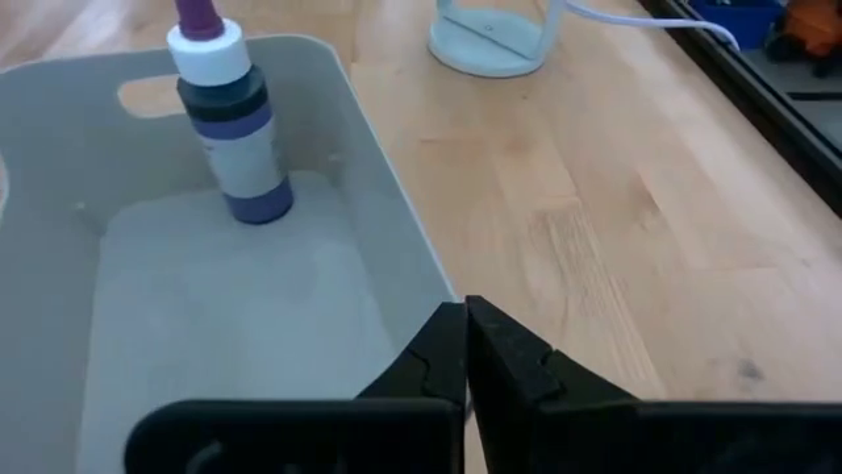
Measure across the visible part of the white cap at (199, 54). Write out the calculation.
Physical size ≈ 2.8 cm
Edges: (173, 59), (246, 48)
Size in the image = √((246 - 173)² + (59 - 48)²) = 74 px
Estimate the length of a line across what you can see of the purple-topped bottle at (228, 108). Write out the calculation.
Physical size ≈ 3.3 cm
Edges: (194, 123), (265, 93)
Size in the image = √((265 - 194)² + (123 - 93)²) = 77 px
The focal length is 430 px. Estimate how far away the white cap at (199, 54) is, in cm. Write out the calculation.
Depth = focal length · physical size / size in the image = 430 · 2.8 / 74 = 16.3 cm
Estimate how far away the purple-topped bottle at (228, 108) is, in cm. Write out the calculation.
Depth = focal length · physical size / size in the image = 430 · 3.3 / 77 = 18.4 cm
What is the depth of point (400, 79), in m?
0.322
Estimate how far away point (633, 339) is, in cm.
20.2
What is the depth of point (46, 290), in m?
0.176
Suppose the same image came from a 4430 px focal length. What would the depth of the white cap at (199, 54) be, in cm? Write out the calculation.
Depth = focal length · physical size / size in the image = 4430 · 2.8 / 74 = 167.6 cm
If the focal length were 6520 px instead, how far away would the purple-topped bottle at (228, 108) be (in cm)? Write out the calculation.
Depth = focal length · physical size / size in the image = 6520 · 3.3 / 77 = 279.4 cm
